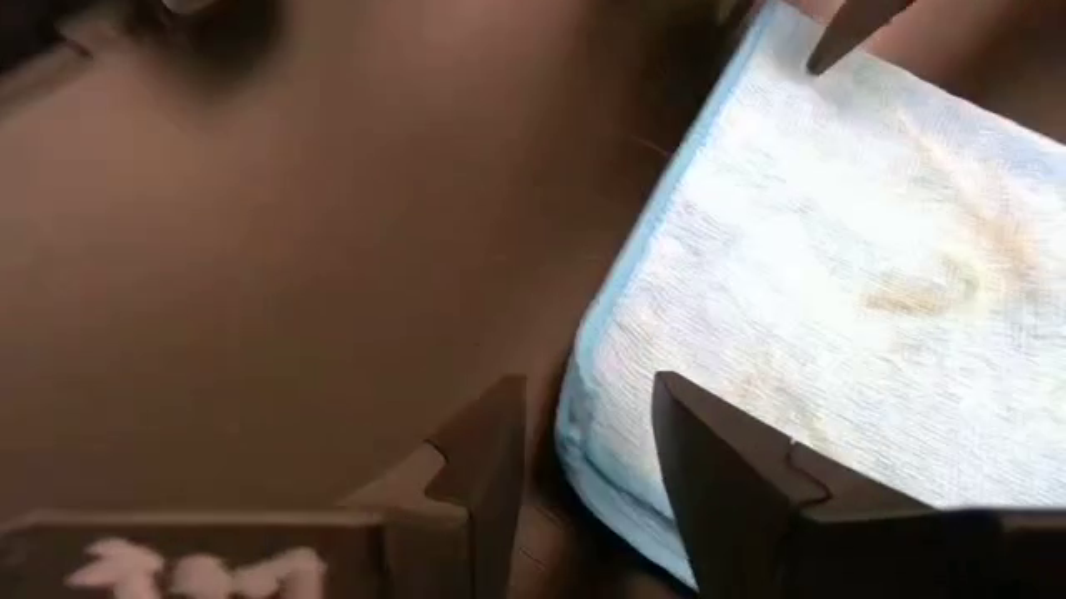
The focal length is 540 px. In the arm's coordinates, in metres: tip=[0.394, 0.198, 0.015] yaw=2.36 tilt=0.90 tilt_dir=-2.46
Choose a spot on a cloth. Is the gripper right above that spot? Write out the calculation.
Cloth: at (838, 280)
Spot straight below the gripper: (573, 418)
Gap right in the picture ≈ 0.078 m
Gap up in the picture ≈ 0.044 m
Picture right, in the arm's axes = (cos(yaw), sin(yaw)) = (cos(2.36), sin(2.36)) = (-0.710, 0.704)
Picture up, in the arm's axes = (-sin(yaw), cos(yaw)) = (-0.704, -0.710)
Move = gap right × picture right + gap up × picture up = 0.078 × (-0.710, 0.704) + 0.044 × (-0.704, -0.710) = (-0.086, 0.024) m
Goal = tip + move = (0.394, 0.198) + (-0.086, 0.024) = (0.308, 0.222) m
Length of the move = √((-0.086)² + 0.024²) = 0.089 m
Lined up (within 0.02 m)? 0.089 ≥ 0.02, so no
